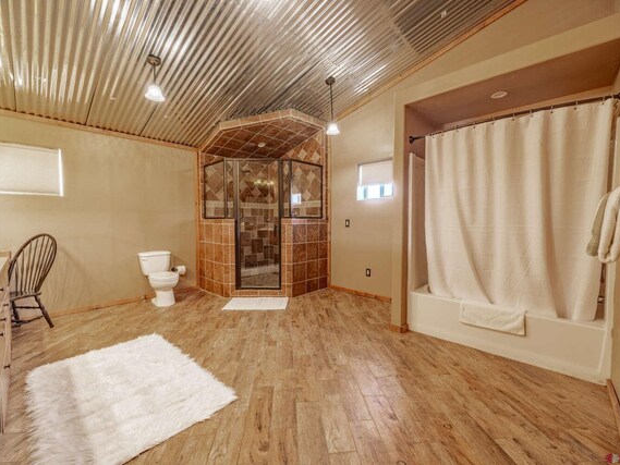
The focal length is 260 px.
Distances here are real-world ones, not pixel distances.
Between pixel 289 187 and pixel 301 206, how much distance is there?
0.45 metres

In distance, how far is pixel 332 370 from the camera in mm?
1914

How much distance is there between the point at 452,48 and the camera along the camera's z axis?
2.87m

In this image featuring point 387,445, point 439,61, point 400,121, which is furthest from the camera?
point 439,61

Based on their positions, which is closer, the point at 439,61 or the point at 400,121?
the point at 400,121

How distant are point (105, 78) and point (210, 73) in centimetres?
99

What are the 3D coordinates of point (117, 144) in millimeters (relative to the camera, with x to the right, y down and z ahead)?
(-2473, -1131, 3374)

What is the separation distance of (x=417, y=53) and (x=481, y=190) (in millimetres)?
1838

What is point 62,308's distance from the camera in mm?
3029

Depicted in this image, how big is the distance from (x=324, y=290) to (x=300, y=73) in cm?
292

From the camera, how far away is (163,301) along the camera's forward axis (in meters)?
3.35

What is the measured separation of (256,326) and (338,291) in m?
1.65

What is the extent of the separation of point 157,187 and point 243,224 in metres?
1.39

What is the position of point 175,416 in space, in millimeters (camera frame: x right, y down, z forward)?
(-742, 1019, 1456)

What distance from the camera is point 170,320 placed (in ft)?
9.42

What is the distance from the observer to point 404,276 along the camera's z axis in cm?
256

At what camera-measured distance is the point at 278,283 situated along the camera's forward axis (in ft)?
13.1

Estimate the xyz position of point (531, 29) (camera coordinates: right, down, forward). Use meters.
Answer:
(2.00, -1.83, 2.37)

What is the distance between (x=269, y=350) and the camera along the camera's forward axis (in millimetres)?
2221

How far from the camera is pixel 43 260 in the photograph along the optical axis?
9.41ft

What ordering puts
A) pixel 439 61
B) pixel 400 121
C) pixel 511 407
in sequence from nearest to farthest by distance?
pixel 511 407 → pixel 400 121 → pixel 439 61

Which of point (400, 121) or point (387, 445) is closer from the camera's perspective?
point (387, 445)
